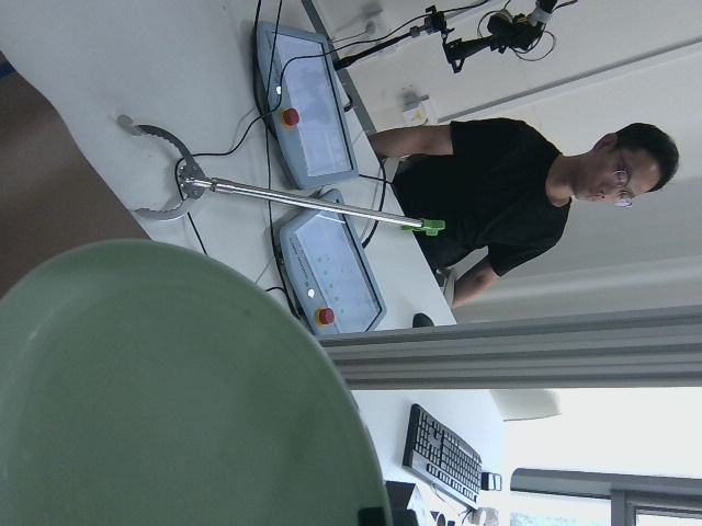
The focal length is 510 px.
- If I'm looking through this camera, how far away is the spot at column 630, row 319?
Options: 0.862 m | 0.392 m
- 0.392 m
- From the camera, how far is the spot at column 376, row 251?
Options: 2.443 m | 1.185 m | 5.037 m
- 1.185 m
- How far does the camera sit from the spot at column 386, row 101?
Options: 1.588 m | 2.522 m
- 2.522 m
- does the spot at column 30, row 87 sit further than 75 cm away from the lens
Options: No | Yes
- No
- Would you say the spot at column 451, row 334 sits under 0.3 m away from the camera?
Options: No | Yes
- No
